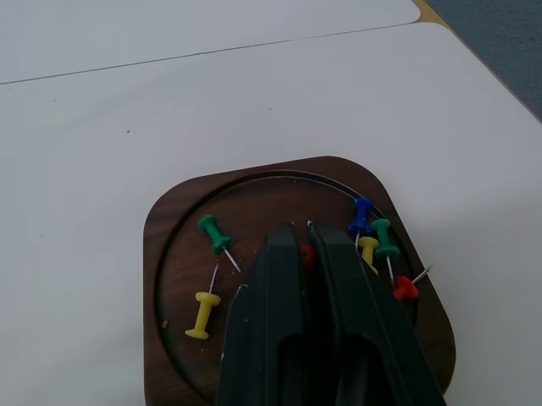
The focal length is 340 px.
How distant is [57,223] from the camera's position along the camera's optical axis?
144mm

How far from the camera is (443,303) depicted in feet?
0.423

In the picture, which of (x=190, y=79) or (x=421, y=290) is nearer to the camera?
(x=421, y=290)

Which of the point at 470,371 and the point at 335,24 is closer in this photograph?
the point at 470,371

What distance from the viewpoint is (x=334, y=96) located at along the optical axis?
0.192 metres

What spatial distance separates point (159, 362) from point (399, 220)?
102 mm

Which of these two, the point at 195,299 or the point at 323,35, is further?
the point at 323,35

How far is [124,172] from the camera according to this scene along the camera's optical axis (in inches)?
6.32

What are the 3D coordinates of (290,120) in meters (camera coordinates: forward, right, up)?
(0.181, 0.012, 0.045)

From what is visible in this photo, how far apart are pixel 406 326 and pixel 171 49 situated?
215mm

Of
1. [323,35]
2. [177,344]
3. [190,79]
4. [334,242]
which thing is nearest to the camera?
[334,242]

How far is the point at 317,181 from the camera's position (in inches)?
5.64

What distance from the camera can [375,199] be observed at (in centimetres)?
13.9

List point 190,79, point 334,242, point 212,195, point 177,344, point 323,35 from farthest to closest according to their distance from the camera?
point 323,35 > point 190,79 > point 212,195 > point 177,344 > point 334,242

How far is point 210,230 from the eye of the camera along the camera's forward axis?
127 millimetres

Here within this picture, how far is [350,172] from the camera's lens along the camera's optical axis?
0.474 feet

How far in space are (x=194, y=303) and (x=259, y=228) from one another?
1.44 inches

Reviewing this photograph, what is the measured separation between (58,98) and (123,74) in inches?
1.54

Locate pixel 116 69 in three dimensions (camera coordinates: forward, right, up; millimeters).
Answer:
(203, -93, 83)

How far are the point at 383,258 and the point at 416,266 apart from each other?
0.041 ft

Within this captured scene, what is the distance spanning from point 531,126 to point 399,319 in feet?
0.598

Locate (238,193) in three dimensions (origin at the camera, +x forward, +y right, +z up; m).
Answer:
(0.139, -0.012, 0.005)

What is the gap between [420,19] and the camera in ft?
0.772
